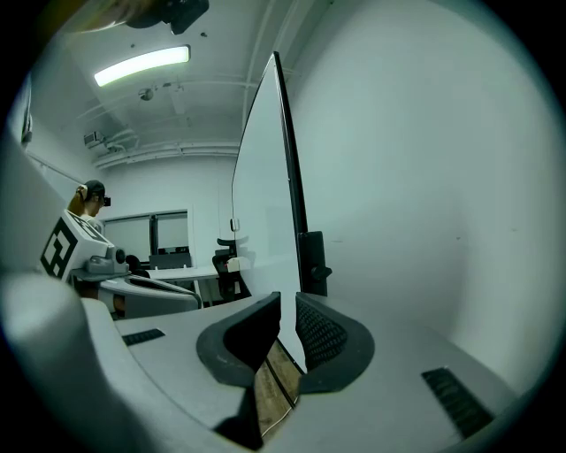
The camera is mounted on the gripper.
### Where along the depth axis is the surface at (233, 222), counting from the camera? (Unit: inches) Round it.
44 in or so.

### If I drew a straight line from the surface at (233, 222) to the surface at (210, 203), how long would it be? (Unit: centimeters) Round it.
Roughly 144 cm in a straight line.

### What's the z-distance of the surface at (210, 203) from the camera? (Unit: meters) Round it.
2.19 m.

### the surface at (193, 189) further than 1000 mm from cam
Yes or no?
yes

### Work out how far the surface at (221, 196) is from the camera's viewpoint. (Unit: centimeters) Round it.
It's roughly 227 cm from the lens.

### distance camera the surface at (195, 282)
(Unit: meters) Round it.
Somewhere near 1.49 m.

